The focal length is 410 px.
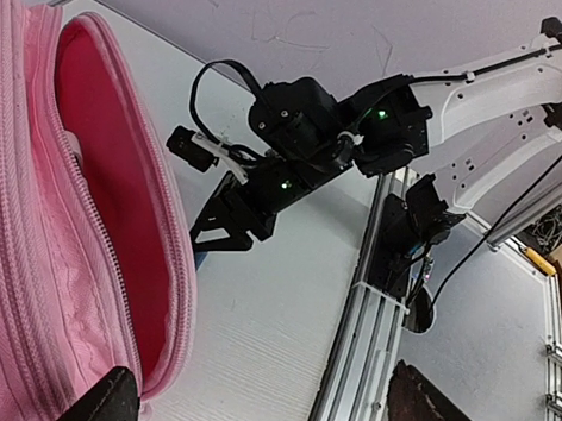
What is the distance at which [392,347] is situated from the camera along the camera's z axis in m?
0.560

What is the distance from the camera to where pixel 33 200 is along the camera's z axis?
0.106 metres

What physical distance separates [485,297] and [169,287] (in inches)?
29.30

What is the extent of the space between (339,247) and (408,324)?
0.542 ft

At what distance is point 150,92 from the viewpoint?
0.624m

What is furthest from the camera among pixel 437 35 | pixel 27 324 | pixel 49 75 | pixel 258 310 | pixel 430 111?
pixel 437 35

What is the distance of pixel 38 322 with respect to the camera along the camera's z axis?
0.296 ft

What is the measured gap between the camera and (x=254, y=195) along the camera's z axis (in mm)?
416

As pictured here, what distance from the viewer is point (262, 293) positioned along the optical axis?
1.741 ft

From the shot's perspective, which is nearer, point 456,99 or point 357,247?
point 456,99

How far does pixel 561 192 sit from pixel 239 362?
66.8cm

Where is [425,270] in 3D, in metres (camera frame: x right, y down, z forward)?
(0.243, 0.103, 0.649)

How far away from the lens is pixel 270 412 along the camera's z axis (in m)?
0.448

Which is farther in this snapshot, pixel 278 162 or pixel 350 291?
pixel 350 291

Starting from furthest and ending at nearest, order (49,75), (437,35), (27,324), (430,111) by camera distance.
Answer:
(437,35)
(430,111)
(49,75)
(27,324)

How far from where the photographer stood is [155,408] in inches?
15.47

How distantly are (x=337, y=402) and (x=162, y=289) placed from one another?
0.418 m

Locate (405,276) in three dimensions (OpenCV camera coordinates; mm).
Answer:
(203, 109, 637)

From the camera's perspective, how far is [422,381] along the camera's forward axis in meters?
0.086

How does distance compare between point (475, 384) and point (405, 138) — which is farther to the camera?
point (475, 384)

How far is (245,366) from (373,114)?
0.322 meters

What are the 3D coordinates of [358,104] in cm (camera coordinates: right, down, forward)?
(7.5, -10.2, 37.6)

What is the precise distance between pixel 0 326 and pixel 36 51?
4.91 inches
